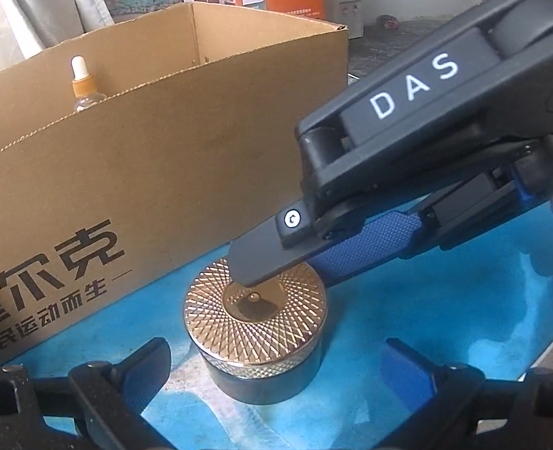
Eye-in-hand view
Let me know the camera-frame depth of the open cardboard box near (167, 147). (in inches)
7.2
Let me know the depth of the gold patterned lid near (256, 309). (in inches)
5.9
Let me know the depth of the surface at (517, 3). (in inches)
2.6
